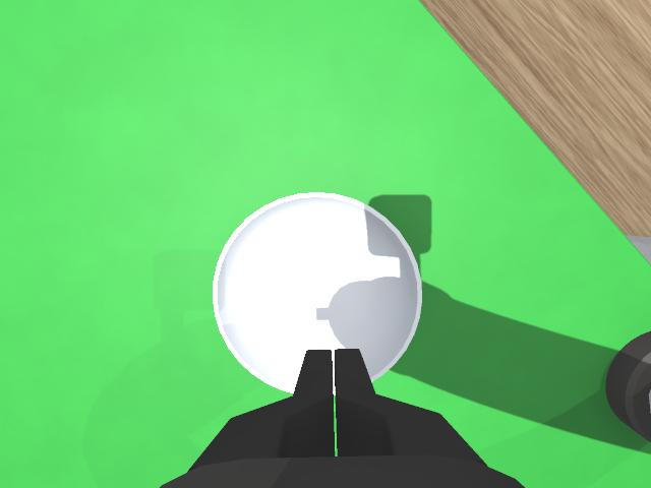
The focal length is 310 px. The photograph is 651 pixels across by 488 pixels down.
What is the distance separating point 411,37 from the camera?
0.226 meters

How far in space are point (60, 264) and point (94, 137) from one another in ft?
0.344

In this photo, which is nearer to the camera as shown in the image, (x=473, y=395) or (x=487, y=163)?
(x=487, y=163)

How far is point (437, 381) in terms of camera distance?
255 mm

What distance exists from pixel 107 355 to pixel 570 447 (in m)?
0.391

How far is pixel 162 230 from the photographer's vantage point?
9.66 inches

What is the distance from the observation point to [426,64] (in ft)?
0.747

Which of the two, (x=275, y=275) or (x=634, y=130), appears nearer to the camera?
(x=275, y=275)

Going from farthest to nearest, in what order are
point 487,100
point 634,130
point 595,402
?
point 634,130, point 595,402, point 487,100

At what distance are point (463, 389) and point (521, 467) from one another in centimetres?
8.6

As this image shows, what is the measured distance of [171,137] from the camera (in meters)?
0.237

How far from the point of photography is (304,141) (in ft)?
0.773

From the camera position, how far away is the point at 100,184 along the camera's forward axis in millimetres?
242

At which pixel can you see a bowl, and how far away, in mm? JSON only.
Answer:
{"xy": [315, 287], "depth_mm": 244}

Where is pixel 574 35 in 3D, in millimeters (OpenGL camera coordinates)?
(390, 328, -491)

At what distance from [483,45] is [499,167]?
58.2 cm

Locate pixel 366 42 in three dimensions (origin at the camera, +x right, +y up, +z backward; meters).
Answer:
(0.030, 0.146, -0.227)

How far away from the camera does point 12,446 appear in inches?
10.61
